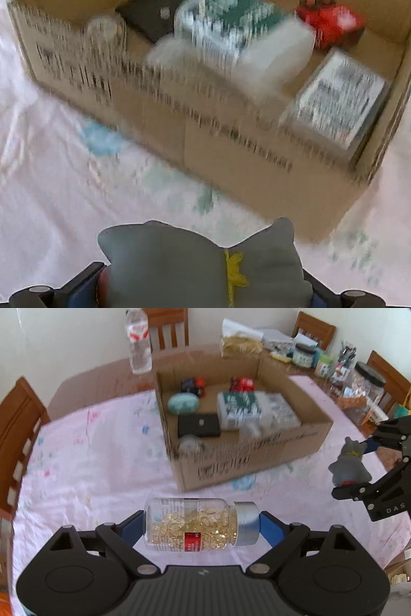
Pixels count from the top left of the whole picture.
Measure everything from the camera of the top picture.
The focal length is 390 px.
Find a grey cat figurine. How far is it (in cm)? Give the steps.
Location: (197, 289)
Edges: (99, 293), (313, 289)
Size in pixels = √((313 - 99)² + (293 - 289)²) = 214 px
Real size ≈ 6.5 cm
Distance from the camera = focal length · real size / size in pixels = 390 · 6.5 / 214 = 11.8 cm
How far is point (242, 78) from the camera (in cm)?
23.5
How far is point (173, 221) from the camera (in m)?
0.235
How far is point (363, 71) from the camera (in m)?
0.268
